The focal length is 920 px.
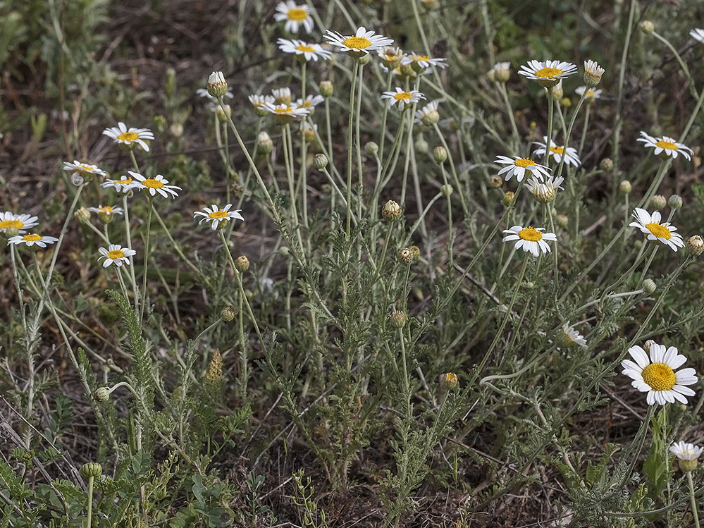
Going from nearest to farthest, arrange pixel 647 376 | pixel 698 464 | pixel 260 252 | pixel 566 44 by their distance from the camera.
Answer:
pixel 647 376 < pixel 698 464 < pixel 260 252 < pixel 566 44

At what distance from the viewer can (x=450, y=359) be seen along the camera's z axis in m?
2.46

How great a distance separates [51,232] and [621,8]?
2.39 m

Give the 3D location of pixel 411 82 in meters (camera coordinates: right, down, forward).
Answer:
(0.19, -0.56, 2.86)

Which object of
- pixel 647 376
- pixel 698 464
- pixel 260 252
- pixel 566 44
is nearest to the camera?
pixel 647 376

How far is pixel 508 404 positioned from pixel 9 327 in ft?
4.56

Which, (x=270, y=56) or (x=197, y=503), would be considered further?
(x=270, y=56)

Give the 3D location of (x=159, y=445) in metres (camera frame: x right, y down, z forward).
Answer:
(-0.49, 0.46, 2.35)

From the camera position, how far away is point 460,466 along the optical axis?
8.08ft

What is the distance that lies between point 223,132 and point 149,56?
0.87 metres

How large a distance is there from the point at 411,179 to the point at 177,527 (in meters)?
1.86

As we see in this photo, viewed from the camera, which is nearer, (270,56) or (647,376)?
(647,376)

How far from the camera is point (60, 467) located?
2155 mm

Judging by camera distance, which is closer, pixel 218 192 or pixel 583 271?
pixel 583 271

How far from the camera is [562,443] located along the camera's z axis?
2249 mm

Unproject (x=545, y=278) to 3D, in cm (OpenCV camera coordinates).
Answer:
(54, 4, 262)

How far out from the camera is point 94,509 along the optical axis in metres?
1.87

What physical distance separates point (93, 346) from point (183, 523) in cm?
104

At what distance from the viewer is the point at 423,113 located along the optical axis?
8.60ft

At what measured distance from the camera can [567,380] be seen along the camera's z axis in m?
2.36

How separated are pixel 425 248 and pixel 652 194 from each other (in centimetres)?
71

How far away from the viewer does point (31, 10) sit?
13.2 feet

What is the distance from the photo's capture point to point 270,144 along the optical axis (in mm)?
2496
